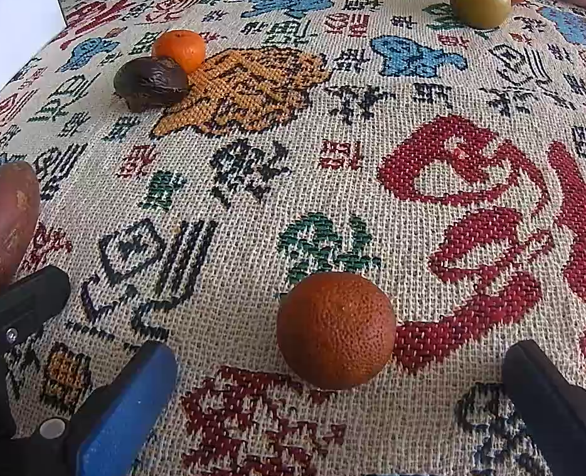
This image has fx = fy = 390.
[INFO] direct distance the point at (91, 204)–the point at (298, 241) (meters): 0.098
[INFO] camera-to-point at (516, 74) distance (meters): 0.193
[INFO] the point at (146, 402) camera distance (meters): 0.089
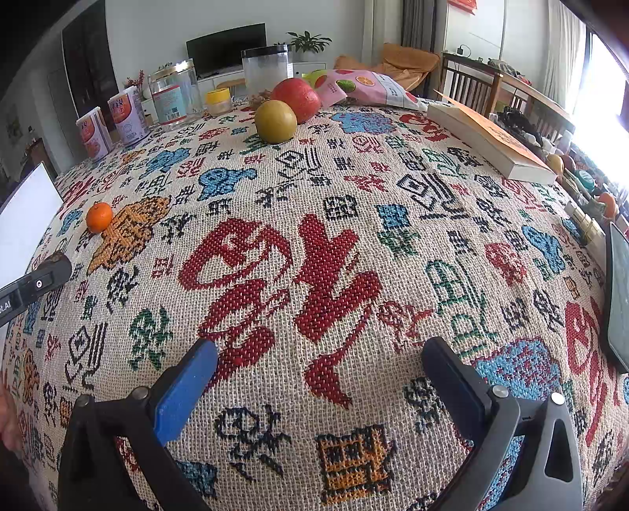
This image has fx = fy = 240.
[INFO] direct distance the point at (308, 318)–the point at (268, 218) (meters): 0.079
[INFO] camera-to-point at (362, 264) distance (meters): 0.139
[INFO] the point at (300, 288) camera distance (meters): 0.131
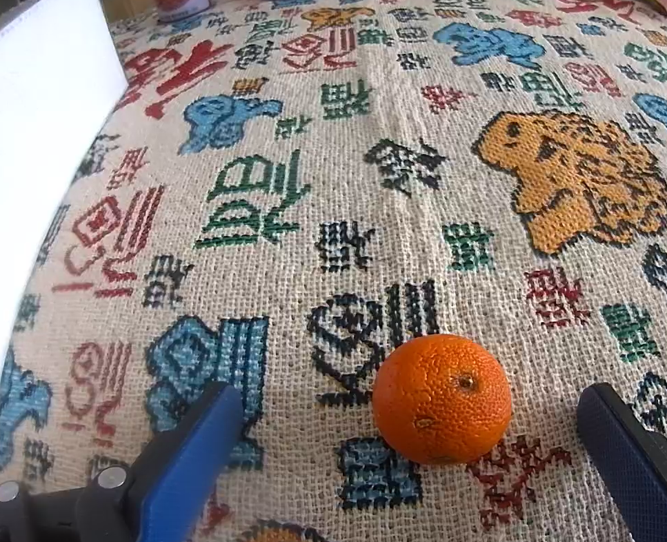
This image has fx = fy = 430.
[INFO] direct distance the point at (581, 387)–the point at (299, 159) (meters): 0.143
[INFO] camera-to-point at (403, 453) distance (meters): 0.092
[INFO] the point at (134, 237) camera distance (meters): 0.170
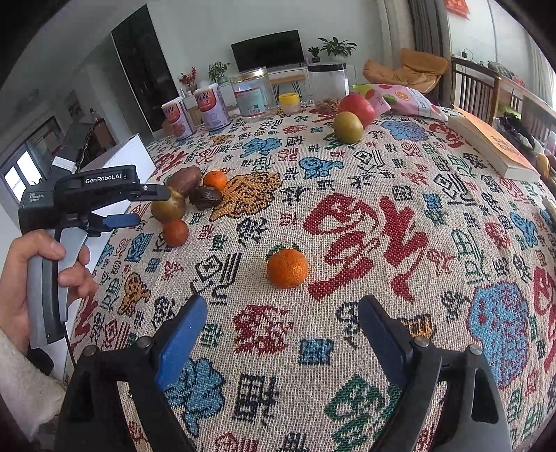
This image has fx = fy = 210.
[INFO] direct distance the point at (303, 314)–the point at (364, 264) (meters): 0.066
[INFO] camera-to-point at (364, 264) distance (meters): 0.170
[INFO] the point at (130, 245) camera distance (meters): 0.257
